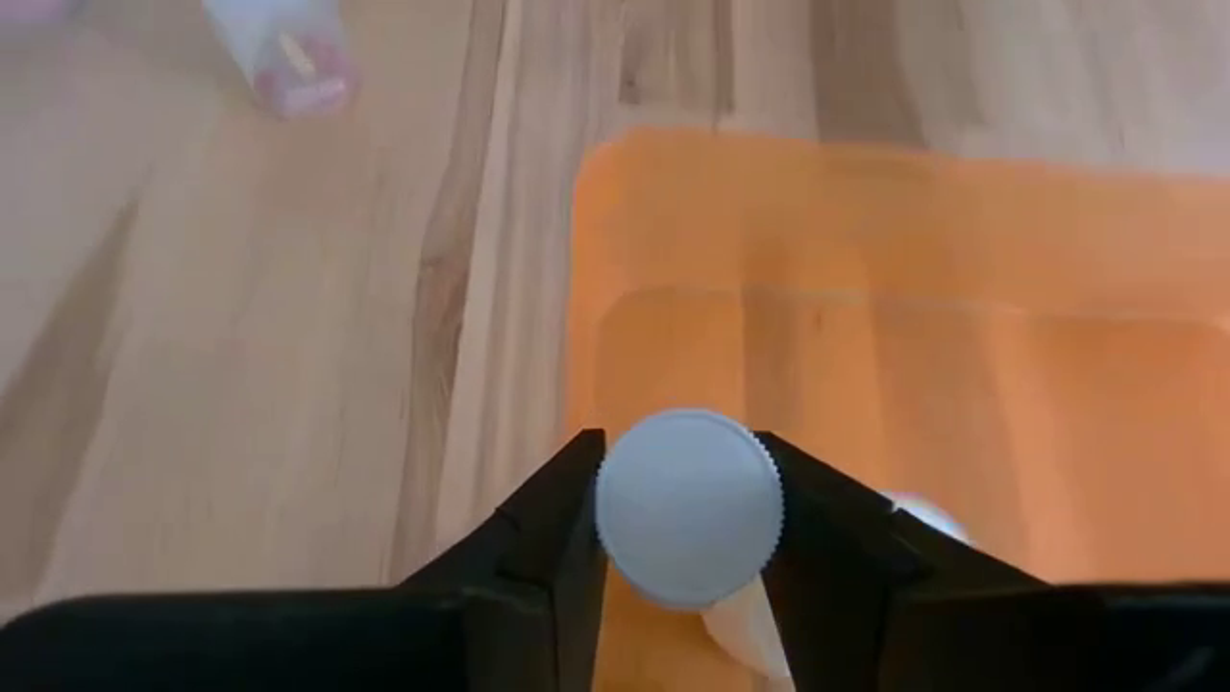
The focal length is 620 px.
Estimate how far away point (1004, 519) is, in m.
0.18
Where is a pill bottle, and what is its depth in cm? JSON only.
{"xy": [687, 508], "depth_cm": 8.2}
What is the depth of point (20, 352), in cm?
17.1
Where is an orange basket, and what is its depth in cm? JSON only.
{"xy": [923, 252], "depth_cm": 19.7}
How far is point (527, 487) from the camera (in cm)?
8.0
